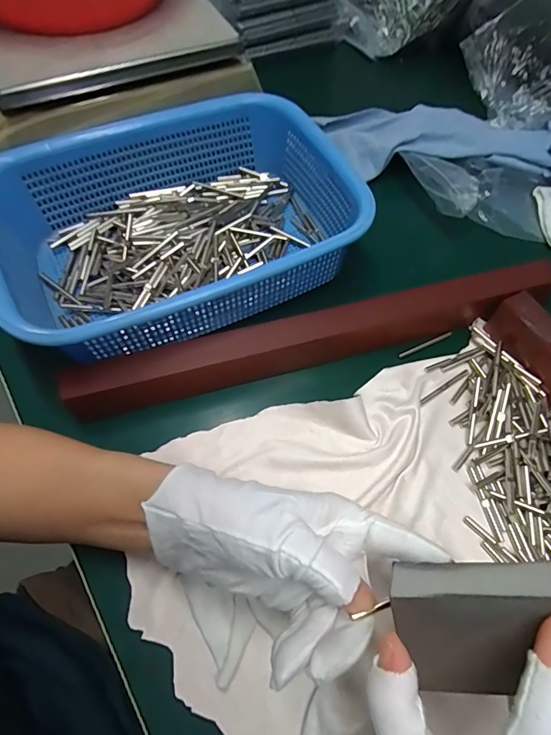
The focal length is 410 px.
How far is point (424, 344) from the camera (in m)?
0.35
